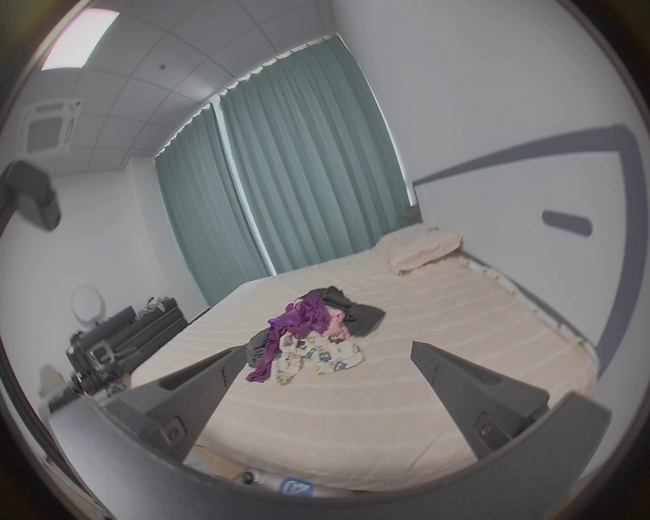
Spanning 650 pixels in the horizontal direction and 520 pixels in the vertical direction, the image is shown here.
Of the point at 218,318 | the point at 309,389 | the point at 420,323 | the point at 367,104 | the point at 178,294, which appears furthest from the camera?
the point at 178,294

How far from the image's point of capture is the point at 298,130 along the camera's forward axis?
1587mm

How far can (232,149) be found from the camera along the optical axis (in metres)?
1.763

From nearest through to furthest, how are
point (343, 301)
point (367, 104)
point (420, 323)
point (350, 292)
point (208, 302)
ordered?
point (420, 323) → point (343, 301) → point (350, 292) → point (367, 104) → point (208, 302)

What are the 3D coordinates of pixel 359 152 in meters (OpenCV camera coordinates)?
(0.354, -1.082, 1.572)

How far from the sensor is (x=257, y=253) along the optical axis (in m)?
2.130

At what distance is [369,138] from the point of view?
4.917ft

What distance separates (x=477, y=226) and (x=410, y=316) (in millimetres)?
484

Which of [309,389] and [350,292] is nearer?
[309,389]

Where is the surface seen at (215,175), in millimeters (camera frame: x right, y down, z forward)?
(-1410, -1101, 1903)

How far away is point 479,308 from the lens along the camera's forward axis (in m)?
0.431

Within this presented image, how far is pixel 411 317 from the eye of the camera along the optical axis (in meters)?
0.547

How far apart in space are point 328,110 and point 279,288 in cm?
181.5

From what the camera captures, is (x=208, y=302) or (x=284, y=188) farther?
(x=208, y=302)

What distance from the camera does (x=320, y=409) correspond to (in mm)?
340

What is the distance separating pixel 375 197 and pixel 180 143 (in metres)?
2.906

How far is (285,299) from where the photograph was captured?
1.089 m

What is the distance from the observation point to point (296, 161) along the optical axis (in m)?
1.708

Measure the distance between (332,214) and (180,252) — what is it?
2.530m

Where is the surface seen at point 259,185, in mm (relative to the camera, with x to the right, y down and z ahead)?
(-742, -869, 1859)

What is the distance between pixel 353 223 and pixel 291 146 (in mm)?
1076

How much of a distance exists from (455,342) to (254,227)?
2.126 meters

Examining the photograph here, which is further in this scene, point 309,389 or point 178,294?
point 178,294
